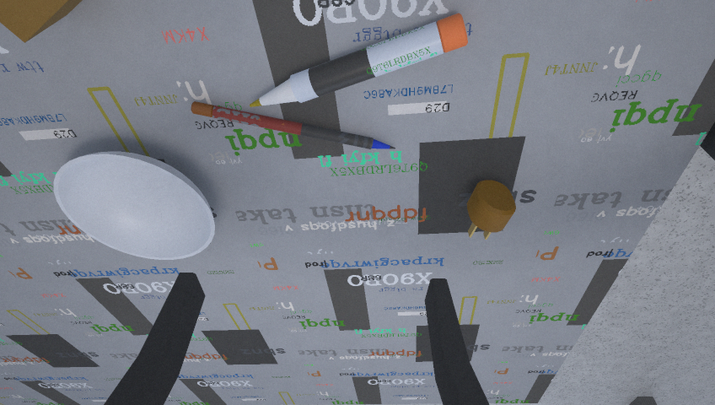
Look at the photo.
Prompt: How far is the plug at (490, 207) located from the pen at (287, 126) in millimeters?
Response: 148 millimetres.

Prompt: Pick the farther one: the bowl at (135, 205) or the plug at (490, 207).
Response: The bowl.

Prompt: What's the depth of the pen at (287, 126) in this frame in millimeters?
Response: 258 millimetres.

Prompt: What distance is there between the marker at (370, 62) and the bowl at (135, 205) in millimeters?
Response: 228 millimetres.

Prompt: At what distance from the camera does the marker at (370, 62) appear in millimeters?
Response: 216 millimetres.

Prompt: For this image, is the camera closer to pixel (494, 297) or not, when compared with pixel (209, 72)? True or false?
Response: False.

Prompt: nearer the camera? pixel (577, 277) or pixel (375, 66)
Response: Pixel (375, 66).

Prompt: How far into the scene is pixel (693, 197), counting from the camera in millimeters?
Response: 1284 millimetres.

